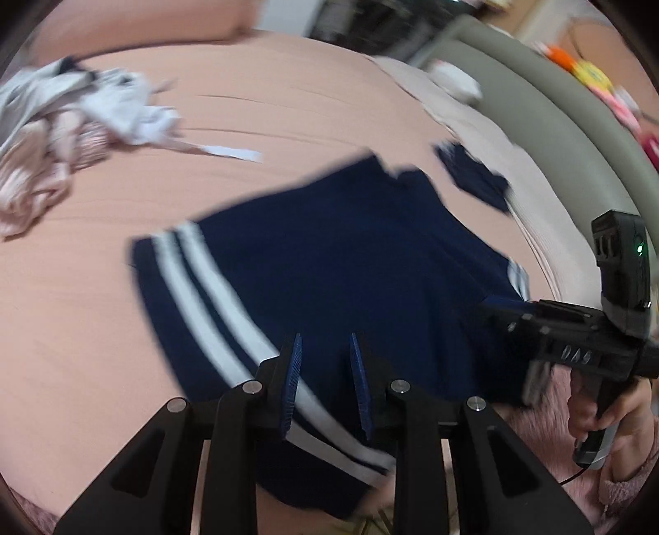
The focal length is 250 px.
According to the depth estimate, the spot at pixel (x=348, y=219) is 21.3 cm from the camera.
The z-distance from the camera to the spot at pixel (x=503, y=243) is 35.1 cm.
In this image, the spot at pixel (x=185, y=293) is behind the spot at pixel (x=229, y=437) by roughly 8.6 cm.
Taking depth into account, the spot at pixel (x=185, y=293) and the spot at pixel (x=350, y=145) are 27.3 cm apart.
